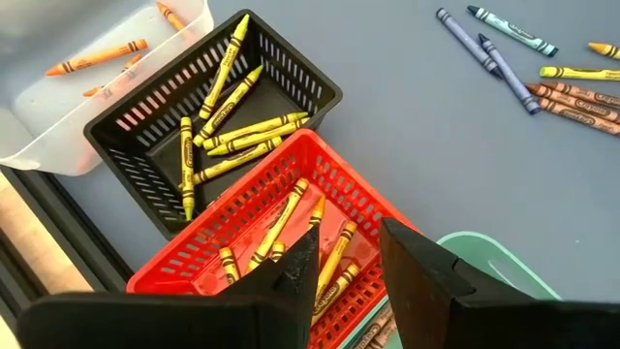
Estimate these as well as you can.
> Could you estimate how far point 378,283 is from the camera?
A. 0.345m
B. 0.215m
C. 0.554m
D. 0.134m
B
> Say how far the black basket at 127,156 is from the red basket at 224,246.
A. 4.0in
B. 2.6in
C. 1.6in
A
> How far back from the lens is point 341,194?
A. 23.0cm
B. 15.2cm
A
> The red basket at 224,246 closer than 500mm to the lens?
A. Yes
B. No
A
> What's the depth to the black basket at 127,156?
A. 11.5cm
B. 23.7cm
B
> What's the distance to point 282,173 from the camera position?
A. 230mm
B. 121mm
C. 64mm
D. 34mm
A
